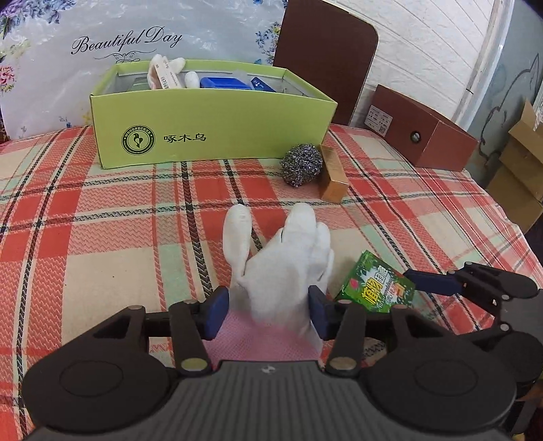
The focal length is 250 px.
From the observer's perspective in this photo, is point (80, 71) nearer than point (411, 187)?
Yes

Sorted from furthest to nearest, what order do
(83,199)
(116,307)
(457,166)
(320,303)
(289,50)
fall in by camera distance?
(457,166), (289,50), (83,199), (116,307), (320,303)

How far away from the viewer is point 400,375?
50 mm

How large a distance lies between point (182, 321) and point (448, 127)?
1.721 ft

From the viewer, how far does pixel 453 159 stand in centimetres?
46.3

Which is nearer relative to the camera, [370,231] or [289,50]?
[370,231]

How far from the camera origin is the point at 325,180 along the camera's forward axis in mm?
277

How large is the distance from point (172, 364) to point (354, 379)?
11.5 cm

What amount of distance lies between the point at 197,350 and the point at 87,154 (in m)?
0.288

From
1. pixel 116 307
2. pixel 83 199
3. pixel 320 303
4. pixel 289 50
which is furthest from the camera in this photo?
pixel 289 50

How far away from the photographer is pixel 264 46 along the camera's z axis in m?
0.325

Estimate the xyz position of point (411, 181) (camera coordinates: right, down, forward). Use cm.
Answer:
(24.4, -8.1, 37.4)

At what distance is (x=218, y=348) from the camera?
0.141 metres

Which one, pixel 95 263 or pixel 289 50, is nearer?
pixel 95 263

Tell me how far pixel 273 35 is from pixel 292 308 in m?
0.395

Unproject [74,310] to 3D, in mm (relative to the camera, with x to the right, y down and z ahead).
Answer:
(-133, 56, 129)

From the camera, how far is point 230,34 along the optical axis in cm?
29.3

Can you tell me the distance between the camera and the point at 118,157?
0.225m

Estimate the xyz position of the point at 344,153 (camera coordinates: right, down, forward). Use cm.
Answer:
(12.1, -11.9, 37.1)

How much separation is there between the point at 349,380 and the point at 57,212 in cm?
25.4

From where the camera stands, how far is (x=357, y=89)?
0.437 meters

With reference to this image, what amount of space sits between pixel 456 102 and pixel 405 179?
1.830 ft

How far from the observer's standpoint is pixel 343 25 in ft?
1.067
